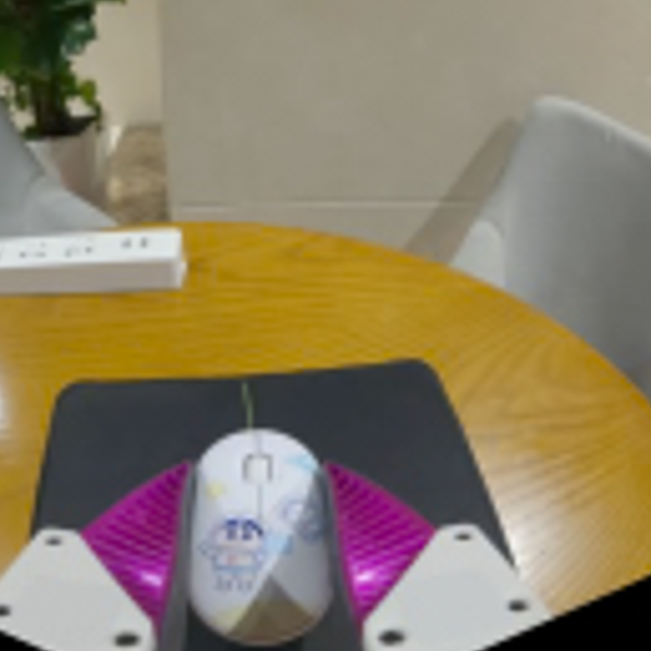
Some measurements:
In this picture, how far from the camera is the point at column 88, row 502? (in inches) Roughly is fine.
8 in

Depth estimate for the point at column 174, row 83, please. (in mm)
625 mm

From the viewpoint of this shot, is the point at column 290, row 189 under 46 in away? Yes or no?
yes

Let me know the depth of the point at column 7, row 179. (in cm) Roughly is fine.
71 cm

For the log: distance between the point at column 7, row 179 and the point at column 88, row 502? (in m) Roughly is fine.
0.84 m

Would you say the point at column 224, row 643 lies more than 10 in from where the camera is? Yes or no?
no

